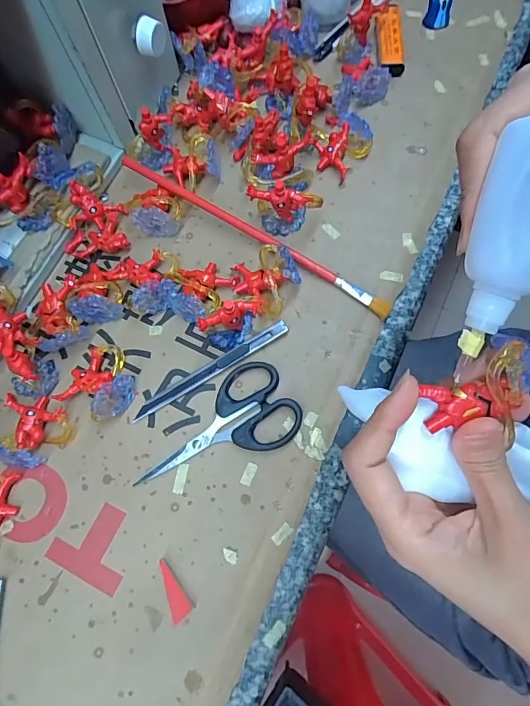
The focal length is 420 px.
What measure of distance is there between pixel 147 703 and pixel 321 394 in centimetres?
22.9

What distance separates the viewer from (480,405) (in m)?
0.177

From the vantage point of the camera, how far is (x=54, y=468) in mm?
315

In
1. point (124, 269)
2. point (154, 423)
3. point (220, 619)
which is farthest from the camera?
point (124, 269)

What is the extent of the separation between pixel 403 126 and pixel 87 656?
0.484 metres

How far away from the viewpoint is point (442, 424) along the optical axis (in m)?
0.185

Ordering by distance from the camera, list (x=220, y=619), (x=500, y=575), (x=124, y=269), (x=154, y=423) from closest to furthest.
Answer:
(x=500, y=575), (x=220, y=619), (x=154, y=423), (x=124, y=269)

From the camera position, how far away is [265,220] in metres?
0.363

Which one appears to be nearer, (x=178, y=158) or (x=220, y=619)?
(x=220, y=619)

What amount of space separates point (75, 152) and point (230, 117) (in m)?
0.144

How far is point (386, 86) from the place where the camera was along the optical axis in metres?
0.388

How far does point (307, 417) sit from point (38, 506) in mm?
207

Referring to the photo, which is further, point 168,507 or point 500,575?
point 168,507

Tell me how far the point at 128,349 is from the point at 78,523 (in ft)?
0.435

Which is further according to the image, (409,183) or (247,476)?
(409,183)

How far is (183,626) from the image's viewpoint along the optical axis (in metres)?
0.277

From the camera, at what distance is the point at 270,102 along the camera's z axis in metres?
0.401

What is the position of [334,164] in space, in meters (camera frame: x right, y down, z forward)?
(0.062, -0.167, 0.374)

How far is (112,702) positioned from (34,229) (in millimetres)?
351

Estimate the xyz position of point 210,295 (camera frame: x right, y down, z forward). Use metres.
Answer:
(-0.042, -0.045, 0.330)

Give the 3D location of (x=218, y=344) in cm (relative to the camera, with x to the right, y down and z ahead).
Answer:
(-3.7, -0.7, 33.3)

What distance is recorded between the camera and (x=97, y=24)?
1.020 feet

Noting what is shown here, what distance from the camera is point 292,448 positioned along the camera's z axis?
1.019 ft
